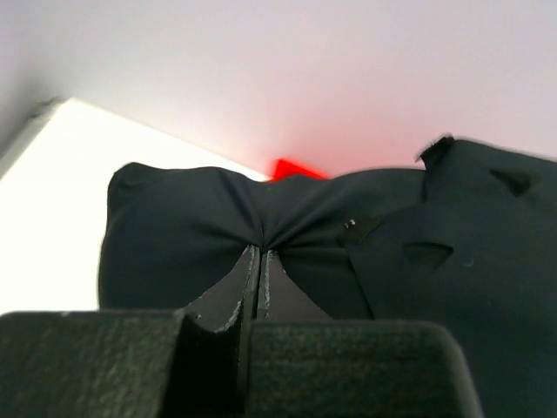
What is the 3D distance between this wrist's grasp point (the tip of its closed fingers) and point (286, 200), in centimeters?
4.3

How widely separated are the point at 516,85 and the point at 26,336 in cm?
53.5

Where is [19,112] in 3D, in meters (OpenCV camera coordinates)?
(-0.427, -0.163, 0.557)

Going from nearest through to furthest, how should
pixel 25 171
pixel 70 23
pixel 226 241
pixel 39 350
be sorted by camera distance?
pixel 39 350 → pixel 226 241 → pixel 70 23 → pixel 25 171

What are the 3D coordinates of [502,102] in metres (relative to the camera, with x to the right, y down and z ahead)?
(0.297, -0.143, 0.443)

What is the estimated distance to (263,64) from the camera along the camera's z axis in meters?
0.459

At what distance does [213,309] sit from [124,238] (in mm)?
116

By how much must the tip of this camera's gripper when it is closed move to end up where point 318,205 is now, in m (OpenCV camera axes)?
(0.029, -0.021, 0.039)

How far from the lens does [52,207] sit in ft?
1.619

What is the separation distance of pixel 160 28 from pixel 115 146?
22.5 centimetres

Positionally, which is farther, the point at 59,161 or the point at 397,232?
the point at 59,161

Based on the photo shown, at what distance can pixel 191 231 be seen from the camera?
17.0 cm

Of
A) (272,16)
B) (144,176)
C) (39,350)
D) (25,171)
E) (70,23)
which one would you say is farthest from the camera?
(25,171)

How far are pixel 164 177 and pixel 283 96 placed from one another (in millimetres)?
346

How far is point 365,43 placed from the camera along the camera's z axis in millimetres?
413

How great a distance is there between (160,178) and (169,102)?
1.307 feet

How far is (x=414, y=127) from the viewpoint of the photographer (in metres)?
0.502

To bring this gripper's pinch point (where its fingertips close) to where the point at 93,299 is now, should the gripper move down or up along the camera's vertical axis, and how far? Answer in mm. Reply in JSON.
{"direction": "down", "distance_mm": 101}

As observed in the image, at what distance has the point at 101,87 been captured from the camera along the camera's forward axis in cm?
54.1

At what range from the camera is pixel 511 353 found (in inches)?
7.64

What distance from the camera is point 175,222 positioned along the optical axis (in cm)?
17.3

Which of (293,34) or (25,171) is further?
(25,171)

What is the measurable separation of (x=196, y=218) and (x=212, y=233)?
0.013m

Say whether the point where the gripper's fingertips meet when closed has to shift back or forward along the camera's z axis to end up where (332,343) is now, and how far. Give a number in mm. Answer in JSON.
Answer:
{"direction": "back", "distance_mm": 117}

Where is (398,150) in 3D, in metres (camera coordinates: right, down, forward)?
(0.193, -0.098, 0.543)

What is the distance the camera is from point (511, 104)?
445 mm

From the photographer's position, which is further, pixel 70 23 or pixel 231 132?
pixel 231 132
